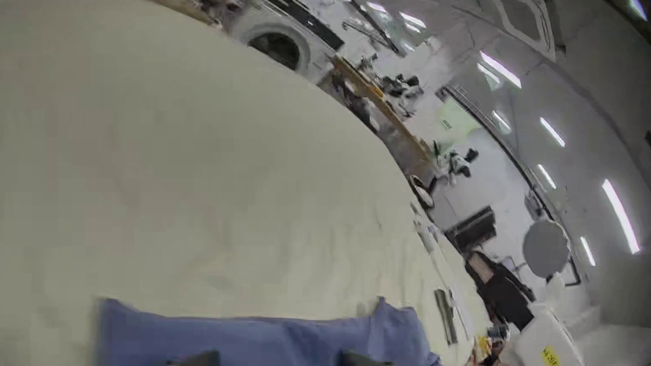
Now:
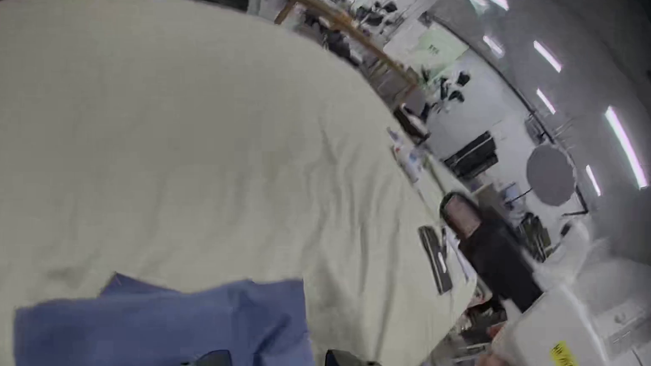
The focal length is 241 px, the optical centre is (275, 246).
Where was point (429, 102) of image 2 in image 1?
[437, 175]
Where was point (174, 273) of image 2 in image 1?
[302, 297]
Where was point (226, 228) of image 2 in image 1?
[329, 270]
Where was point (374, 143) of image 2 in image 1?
[403, 216]
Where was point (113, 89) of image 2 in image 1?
[236, 127]
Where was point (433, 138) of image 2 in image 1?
[437, 210]
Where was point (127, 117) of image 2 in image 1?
[254, 159]
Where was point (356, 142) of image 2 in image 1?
[393, 214]
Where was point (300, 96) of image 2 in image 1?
[355, 168]
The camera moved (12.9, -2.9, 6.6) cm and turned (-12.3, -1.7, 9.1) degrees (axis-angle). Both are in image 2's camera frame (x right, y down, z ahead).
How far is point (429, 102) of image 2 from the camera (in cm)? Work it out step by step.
Same point in image 1: (437, 175)
Lens distortion: too large to triangulate
Depth ~ 288.8 cm
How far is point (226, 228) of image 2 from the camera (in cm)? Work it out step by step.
Same point in image 1: (329, 270)
Lens distortion: small
Without the rotation = (329, 270) rotated by (12.3, 1.7, -9.1) degrees = (336, 209)
Shift in x = 336 - 226 = 110 px
Pixels from centre = 336 - 275 = 61 px
Depth = (focal length * move right - pixels from centre * move ahead) / shift = (241 * 12.9 - 61 * 6.6) / 110 = (3108.9 - 402.6) / 110 = 2706.3 / 110 = 24.6 cm
